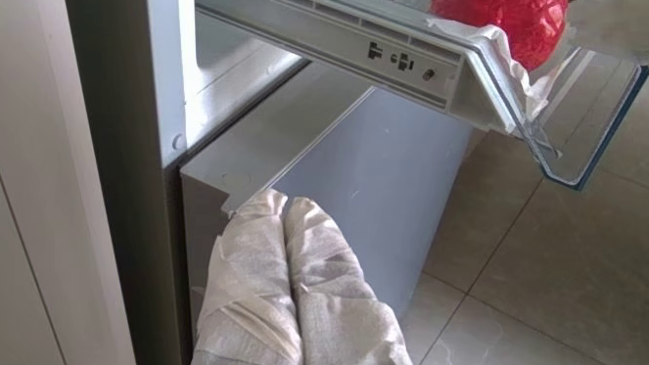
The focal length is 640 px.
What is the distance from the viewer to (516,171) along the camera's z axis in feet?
5.623

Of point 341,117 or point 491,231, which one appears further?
point 491,231

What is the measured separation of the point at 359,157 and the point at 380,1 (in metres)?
0.205

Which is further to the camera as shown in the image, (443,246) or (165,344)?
(443,246)

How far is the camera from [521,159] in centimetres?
174.3

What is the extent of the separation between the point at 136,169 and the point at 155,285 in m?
0.119

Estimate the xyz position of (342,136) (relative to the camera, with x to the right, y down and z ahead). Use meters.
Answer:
(0.011, -0.034, 0.499)

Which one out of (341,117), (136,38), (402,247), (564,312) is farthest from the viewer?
(564,312)

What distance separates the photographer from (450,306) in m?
1.377

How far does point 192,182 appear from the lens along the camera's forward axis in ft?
1.348

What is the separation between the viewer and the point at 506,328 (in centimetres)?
135.4

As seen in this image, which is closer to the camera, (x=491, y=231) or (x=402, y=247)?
(x=402, y=247)

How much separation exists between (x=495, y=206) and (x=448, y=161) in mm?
693

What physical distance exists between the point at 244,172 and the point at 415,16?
0.140m

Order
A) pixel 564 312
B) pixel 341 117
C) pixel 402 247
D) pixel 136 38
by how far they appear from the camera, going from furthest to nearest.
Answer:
pixel 564 312
pixel 402 247
pixel 341 117
pixel 136 38

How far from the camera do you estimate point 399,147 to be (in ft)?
2.183

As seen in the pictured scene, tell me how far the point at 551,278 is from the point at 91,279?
123.8 centimetres

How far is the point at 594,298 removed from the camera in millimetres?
1435

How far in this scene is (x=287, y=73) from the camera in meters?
0.488

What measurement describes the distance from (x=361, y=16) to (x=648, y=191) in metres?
1.552

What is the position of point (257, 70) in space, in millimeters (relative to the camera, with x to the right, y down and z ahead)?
(-48, -78, 457)

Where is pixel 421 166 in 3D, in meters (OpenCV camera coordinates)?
(0.114, -0.017, 0.806)

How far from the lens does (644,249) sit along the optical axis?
1.558m
